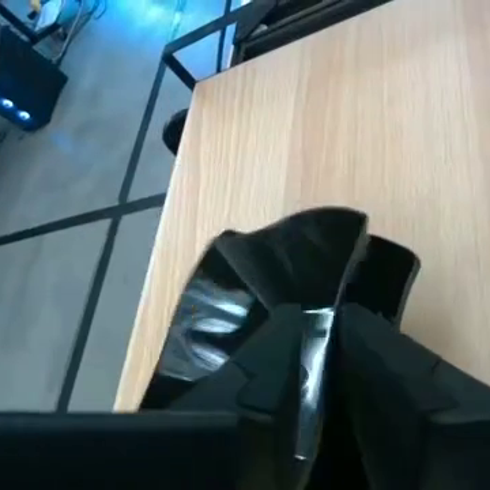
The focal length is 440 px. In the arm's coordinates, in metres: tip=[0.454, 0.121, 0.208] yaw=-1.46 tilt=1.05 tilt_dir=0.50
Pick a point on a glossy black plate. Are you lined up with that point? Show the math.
Glossy black plate: at (279, 266)
Spot straight below the gripper: (322, 326)
Offset right in the picture: about -0.014 m
Offset up in the picture: about 0.024 m
Picture right, in the arm's axes = (cos(yaw), sin(yaw)) = (cos(-1.46), sin(-1.46)) = (0.111, -0.994)
Picture up, in the arm's axes = (-sin(yaw), cos(yaw)) = (0.994, 0.111)
Move = offset right * picture right + offset up * picture up = -0.014 * (0.111, -0.994) + 0.024 * (0.994, 0.111) = (0.022, 0.017) m
New position = tip + move = (0.454, 0.121) + (0.022, 0.017) = (0.476, 0.138) m
Distance to move = sqrt(0.022^2 + 0.017^2) = 0.028 m
Lined up (within 0.02 m)? 0.028 >= 0.02, so no
